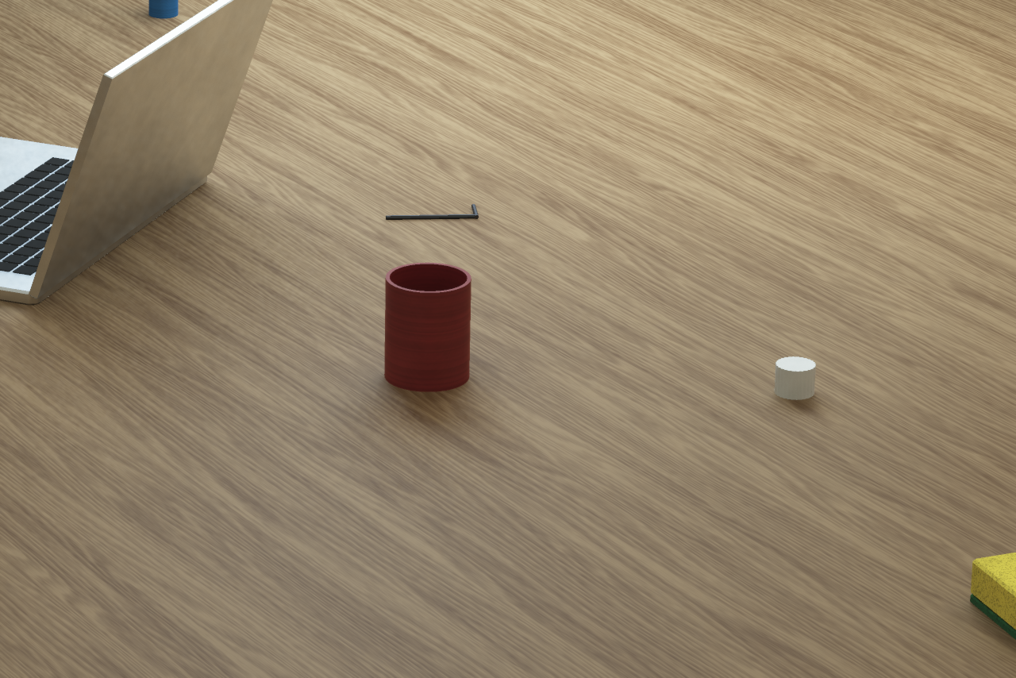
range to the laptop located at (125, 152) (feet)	11.7
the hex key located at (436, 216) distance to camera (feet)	12.3
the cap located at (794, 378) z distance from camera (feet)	11.1
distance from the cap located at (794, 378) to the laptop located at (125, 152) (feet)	1.9
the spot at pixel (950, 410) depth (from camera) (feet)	11.1
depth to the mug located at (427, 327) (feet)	11.1
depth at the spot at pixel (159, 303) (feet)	11.7
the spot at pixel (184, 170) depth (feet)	12.3
